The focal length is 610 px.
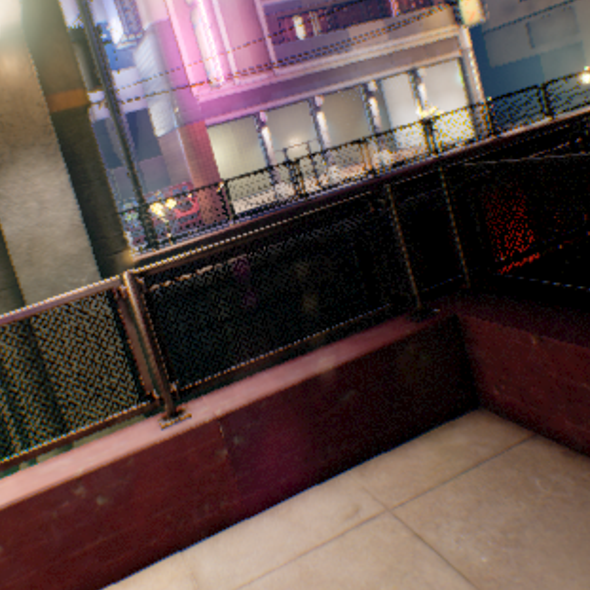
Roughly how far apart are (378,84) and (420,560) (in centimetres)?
3623

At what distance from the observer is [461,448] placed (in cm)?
552

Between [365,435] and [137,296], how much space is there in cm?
236

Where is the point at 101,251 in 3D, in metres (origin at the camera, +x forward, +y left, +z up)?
(12.33, 4.10, 0.96)

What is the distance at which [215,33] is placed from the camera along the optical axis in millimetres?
25208

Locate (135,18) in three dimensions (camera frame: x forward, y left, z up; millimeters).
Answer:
(25533, 7298, 12646)

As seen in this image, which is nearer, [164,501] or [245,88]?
[164,501]

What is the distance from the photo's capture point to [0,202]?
11.0 meters

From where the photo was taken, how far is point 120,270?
1257cm

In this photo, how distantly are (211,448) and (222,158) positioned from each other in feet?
99.6

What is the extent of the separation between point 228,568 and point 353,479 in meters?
1.29

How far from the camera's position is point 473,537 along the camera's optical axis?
451 centimetres

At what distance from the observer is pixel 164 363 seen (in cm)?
525

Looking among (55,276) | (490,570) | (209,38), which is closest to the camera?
(490,570)

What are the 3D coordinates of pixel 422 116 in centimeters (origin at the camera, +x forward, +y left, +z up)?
(3032, -623, 912)

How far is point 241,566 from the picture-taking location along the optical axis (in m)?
4.76

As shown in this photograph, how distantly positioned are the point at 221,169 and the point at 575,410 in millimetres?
30723

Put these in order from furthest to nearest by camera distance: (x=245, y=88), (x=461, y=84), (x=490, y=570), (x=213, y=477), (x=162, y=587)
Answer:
(x=461, y=84) → (x=245, y=88) → (x=213, y=477) → (x=162, y=587) → (x=490, y=570)

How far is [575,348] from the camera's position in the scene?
15.4 feet

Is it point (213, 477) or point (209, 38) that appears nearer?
point (213, 477)

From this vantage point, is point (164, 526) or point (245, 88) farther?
point (245, 88)

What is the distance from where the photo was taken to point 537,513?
4.60 metres

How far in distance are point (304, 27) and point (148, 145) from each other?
1055 centimetres
